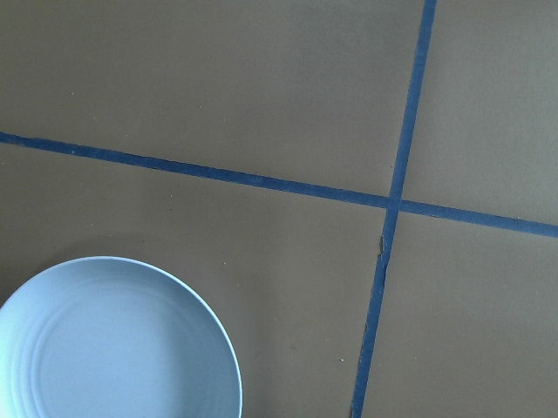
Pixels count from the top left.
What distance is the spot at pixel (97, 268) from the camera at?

The camera is 13.4 in from the spot at pixel (97, 268).

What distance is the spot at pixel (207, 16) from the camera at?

The camera is 14.0 in from the spot at pixel (207, 16).

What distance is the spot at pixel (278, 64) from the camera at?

The camera is 13.9 in from the spot at pixel (278, 64).

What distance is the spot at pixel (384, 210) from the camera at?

The camera is 13.8 in from the spot at pixel (384, 210).

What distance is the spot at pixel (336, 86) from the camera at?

The camera is 13.8 in from the spot at pixel (336, 86).

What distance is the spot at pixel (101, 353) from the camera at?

The camera is 14.2 in from the spot at pixel (101, 353).

